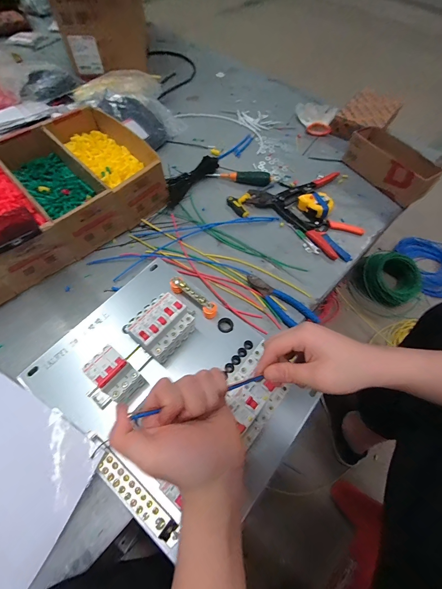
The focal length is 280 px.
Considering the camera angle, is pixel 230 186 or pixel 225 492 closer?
pixel 225 492

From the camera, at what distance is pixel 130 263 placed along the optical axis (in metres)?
0.610

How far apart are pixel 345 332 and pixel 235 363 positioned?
2.149 feet

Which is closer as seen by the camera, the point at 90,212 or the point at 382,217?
the point at 90,212

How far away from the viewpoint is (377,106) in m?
0.922

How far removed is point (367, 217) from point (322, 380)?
1.808 feet

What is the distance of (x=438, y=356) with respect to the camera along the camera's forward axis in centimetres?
33.3

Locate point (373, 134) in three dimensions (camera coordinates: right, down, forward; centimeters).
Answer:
(44.1, -46.3, 82.0)

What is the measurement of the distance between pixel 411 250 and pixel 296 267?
0.946m

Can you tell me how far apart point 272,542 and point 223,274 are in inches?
28.21

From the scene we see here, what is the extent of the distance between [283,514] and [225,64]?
5.216 ft

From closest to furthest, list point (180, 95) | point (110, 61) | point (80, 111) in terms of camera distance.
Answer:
1. point (80, 111)
2. point (110, 61)
3. point (180, 95)

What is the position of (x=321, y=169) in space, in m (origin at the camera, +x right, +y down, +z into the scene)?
(0.291, -0.362, 0.820)

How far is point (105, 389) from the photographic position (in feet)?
1.343

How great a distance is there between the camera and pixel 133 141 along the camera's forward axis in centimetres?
68.1

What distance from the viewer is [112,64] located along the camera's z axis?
997mm

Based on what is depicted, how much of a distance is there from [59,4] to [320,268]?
3.606ft

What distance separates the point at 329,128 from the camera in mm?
893

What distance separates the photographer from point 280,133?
0.902 meters

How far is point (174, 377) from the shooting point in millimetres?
483

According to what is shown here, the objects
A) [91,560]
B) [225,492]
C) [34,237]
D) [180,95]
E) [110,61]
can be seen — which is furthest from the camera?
[180,95]

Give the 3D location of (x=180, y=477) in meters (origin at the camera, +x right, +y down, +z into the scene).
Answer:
(-0.034, 0.152, 0.236)
